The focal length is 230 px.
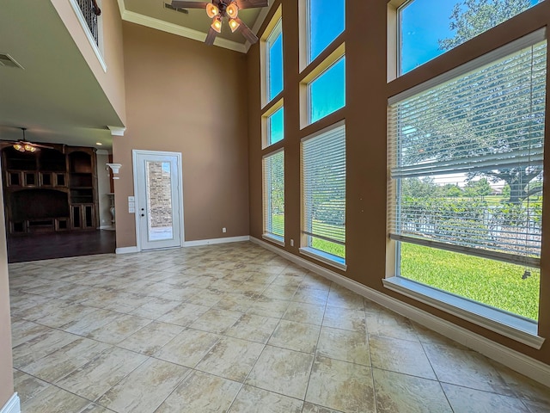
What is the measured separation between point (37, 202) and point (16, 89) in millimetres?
7127

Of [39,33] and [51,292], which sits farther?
[51,292]

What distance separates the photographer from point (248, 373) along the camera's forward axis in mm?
1581

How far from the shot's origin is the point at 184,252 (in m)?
5.11

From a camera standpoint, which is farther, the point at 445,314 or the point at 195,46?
the point at 195,46

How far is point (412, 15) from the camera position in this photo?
7.55 feet

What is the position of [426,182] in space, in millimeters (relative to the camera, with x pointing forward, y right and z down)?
(2191, 1450, -226)

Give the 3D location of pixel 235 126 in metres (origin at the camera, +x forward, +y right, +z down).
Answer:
(6.09, -1.04, -2.11)

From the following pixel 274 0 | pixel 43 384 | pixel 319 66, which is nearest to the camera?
pixel 43 384

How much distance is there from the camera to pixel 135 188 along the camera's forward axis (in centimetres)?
514

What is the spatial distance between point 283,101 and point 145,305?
4.05 meters

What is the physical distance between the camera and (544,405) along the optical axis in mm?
1323

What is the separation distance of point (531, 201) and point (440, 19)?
1753 millimetres

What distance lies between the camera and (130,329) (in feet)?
7.02

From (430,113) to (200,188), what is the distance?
497 cm

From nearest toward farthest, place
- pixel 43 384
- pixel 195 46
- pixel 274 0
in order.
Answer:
pixel 43 384 < pixel 274 0 < pixel 195 46

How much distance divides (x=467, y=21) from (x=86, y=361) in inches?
158

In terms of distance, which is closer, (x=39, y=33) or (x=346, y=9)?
(x=39, y=33)

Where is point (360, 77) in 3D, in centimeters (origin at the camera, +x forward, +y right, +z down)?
(273, 102, -153)

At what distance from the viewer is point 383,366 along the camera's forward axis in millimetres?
1642

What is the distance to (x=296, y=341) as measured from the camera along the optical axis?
194 centimetres

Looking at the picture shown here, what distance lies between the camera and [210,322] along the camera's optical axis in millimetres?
2252

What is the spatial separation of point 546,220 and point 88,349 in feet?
11.3
